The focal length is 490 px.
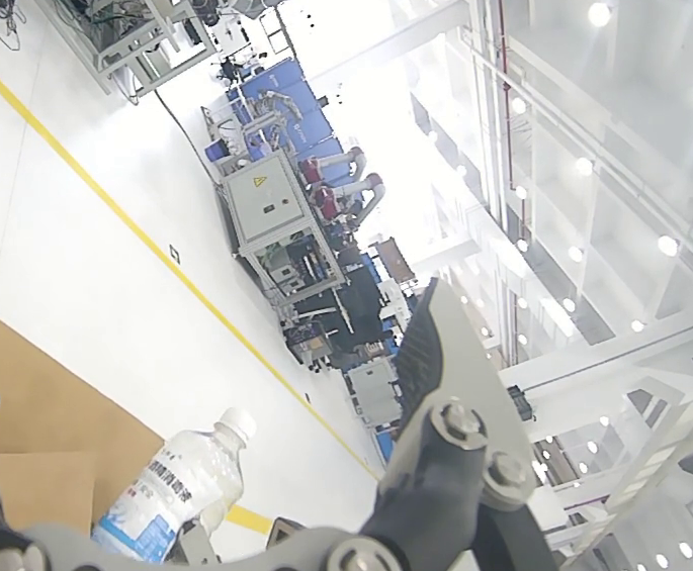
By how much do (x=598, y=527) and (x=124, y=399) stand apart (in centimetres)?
927.6

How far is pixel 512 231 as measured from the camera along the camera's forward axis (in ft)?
29.19

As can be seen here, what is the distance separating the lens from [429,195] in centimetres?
884.7

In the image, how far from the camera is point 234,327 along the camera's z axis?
3.83m

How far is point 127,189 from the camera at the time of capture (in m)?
2.82

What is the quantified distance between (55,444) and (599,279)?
9.01 meters

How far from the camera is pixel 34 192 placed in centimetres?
178.5

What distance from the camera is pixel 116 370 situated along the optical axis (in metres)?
1.92

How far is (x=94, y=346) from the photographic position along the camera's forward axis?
1824mm

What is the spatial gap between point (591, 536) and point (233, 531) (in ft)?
27.99

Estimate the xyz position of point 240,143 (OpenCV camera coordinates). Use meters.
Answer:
(-1.347, -1.888, 6.234)

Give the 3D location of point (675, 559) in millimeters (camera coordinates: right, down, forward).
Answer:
(4657, 3935, 8392)

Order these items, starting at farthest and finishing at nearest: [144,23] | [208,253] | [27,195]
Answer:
[208,253] → [144,23] → [27,195]

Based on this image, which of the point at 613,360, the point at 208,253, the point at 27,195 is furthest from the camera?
the point at 613,360

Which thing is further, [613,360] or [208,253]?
[613,360]

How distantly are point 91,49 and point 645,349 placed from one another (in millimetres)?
7845

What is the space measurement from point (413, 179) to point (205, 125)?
3.80 meters

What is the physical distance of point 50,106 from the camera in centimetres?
220.5

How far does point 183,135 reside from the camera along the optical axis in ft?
16.13

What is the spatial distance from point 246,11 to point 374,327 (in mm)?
3898

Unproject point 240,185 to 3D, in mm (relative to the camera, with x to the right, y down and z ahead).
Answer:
(-1140, -1113, 5279)

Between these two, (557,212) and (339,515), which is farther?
(557,212)

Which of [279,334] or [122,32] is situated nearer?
[122,32]
